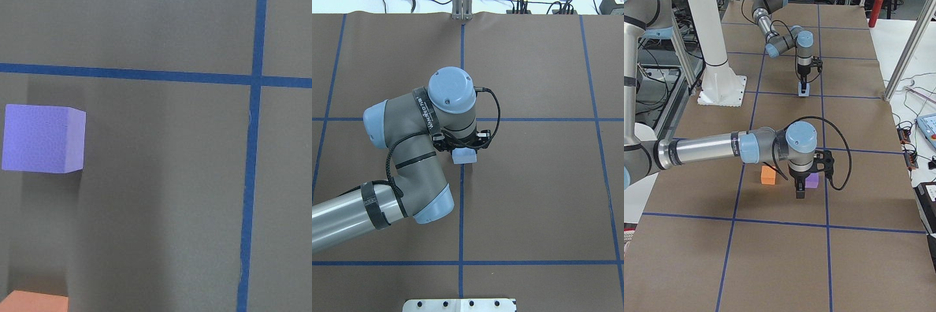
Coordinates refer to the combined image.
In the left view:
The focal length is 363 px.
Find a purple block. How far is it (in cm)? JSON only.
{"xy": [42, 138], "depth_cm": 33.0}
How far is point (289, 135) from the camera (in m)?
0.367
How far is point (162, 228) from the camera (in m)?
0.376
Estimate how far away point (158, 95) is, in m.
0.381
